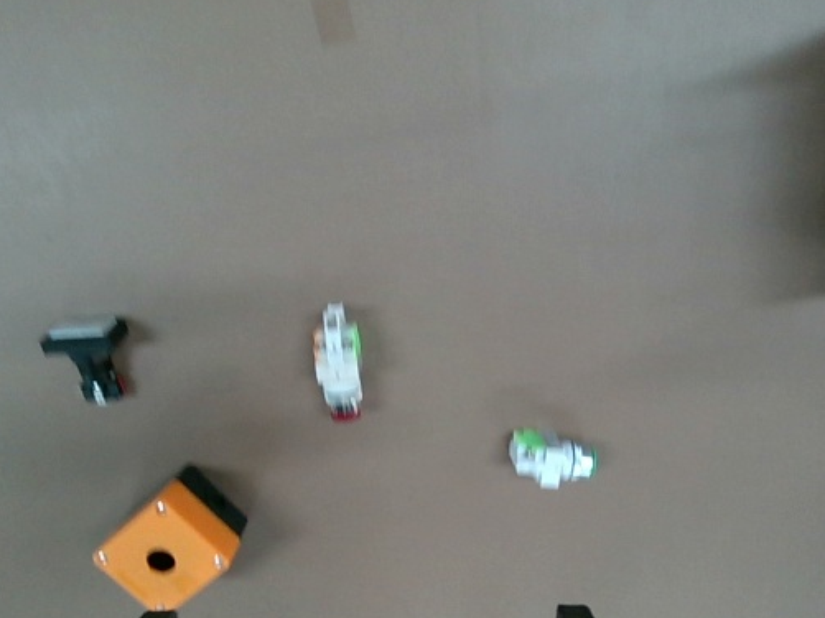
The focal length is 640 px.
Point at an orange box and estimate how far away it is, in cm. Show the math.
Location: (181, 539)
Endpoints: (142, 509), (209, 581)
Span in the image = √((209 − 142)² + (581 − 509)²) = 98 px
Physical span ≈ 7.4 cm
Distance = focal length × physical span ÷ span in the image = 640 × 7.4 ÷ 98 = 48.3 cm
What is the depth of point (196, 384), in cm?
49.8
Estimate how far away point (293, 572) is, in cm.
55.7
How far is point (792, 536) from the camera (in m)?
0.552
